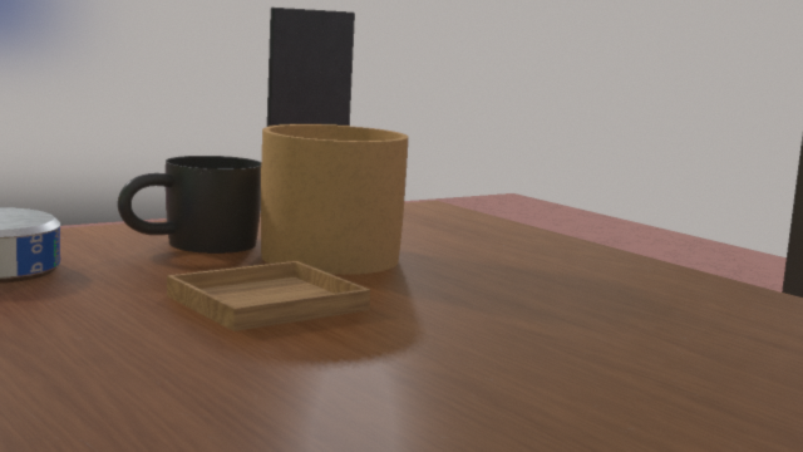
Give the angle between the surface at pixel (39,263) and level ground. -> 90 degrees
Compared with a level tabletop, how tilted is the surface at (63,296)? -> 0 degrees
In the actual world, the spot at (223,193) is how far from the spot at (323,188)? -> 0.090 m
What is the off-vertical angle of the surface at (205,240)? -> 7 degrees
